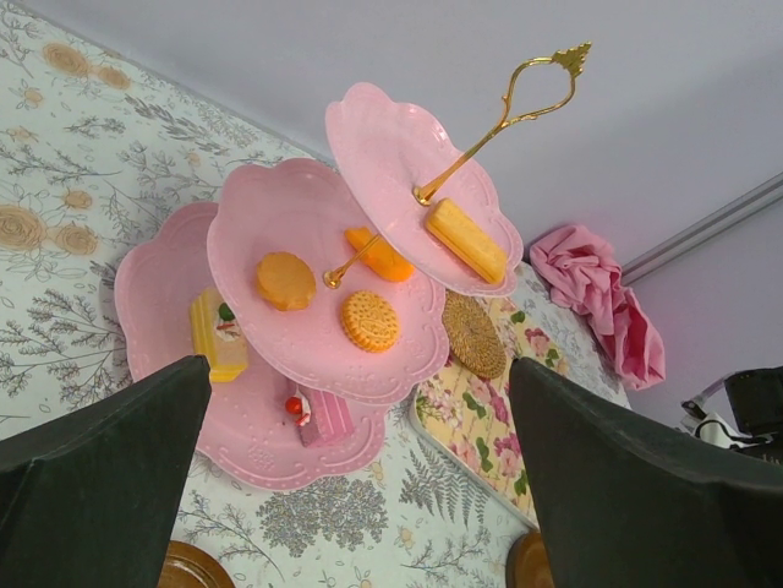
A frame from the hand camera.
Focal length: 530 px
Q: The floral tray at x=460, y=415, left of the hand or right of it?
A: Hmm, right.
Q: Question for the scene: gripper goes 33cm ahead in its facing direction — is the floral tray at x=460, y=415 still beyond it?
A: no
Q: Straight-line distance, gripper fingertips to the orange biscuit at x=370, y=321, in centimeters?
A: 22.6cm from the fingertips.
